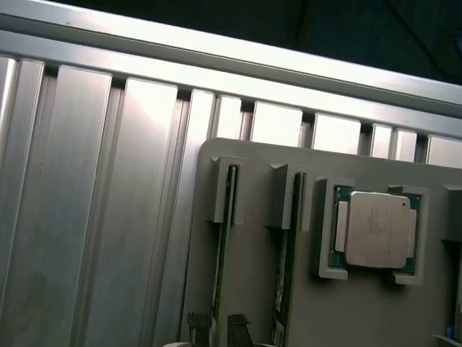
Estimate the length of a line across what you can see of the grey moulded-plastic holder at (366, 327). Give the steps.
True size ≈ 16.9 cm
Opposite edges: (190, 248), (454, 282)
Apparent size = sqrt((454 - 190)^2 + (282 - 248)^2) = 266 px
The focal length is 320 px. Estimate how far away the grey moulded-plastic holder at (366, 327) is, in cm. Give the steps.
Depth = focal length * true size / apparent size = 320 * 16.9 / 266 = 20.3 cm
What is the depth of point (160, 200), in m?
0.193
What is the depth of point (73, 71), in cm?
18.9
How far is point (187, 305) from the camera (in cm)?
18.7
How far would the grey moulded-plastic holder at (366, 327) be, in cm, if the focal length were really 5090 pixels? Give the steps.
Depth = focal length * true size / apparent size = 5090 * 16.9 / 266 = 323.4 cm
